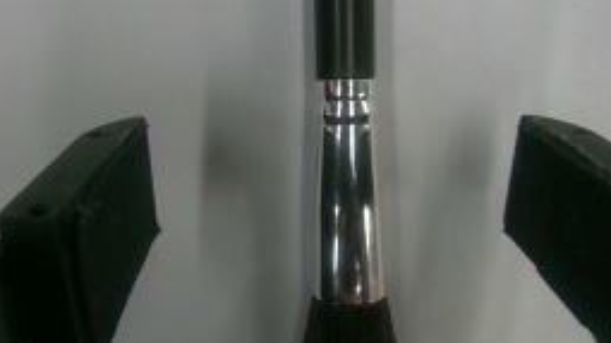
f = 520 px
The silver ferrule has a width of 0.011 m.
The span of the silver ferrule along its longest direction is 0.043 m.
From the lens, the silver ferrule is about 0.104 m away.
